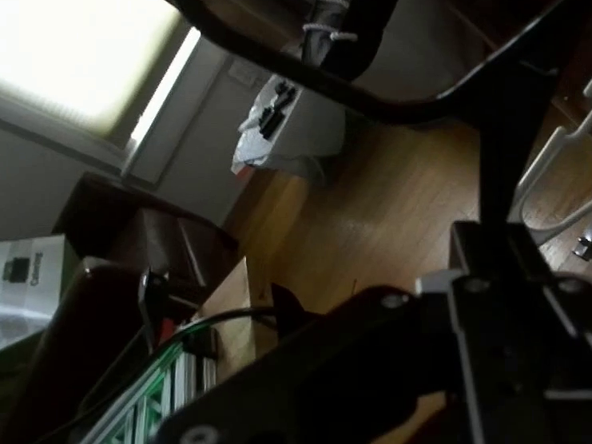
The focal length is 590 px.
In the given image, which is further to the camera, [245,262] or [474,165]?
[474,165]

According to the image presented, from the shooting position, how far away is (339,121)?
2.037 meters

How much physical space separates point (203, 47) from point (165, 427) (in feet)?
8.300

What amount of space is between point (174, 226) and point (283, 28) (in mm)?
846

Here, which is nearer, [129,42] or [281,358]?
[281,358]

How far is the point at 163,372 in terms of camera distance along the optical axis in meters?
0.643

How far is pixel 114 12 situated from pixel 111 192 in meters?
0.680

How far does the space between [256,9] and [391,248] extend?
1039 mm

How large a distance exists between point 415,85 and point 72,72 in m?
1.422

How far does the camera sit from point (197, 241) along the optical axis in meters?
2.299

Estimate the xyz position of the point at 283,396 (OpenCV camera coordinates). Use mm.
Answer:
(-2, 27, 95)

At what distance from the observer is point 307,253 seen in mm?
2034

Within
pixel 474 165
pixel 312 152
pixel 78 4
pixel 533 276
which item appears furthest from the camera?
pixel 78 4

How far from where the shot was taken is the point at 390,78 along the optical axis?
5.051 feet

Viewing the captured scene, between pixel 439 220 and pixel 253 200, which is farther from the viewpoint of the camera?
pixel 253 200

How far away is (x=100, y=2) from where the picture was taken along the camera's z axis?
2.278 meters

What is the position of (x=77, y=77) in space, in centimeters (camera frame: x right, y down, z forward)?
(-82.4, -55.4, 236.9)

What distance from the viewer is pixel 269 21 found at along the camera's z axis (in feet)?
7.045

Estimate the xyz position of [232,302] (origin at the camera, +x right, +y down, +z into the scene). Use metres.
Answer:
(-0.066, 0.085, 0.643)

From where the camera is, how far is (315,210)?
2.108m

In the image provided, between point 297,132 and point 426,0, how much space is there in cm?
65.4

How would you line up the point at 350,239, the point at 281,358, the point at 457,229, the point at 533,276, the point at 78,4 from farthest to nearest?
the point at 78,4, the point at 350,239, the point at 457,229, the point at 533,276, the point at 281,358

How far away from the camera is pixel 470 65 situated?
1585 mm
